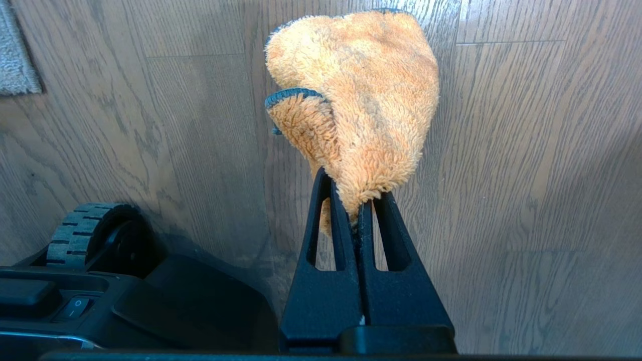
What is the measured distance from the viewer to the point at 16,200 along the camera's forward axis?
517 mm

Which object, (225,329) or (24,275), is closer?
(24,275)

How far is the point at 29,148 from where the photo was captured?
1.552 feet

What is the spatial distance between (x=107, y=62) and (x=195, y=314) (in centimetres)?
34.2

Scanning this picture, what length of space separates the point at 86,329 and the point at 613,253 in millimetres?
721

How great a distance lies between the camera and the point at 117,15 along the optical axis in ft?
1.270

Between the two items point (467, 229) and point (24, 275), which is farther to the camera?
point (467, 229)

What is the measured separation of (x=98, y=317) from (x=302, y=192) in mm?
281

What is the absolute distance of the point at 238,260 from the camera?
0.549 meters

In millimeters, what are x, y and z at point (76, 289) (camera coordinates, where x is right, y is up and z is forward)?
(-263, -119, 345)

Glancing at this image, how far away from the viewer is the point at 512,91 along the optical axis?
0.406m

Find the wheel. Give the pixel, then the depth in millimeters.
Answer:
(83, 233), 405 millimeters

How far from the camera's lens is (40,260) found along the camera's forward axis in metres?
0.409

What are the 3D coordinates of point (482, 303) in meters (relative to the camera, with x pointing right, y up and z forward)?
(0.290, -0.221, 0.569)

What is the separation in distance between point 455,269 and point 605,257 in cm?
23.9

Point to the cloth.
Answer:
(361,100)

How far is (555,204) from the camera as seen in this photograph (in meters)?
0.474

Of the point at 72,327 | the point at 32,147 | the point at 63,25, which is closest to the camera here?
the point at 72,327

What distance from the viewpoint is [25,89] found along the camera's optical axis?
420 millimetres
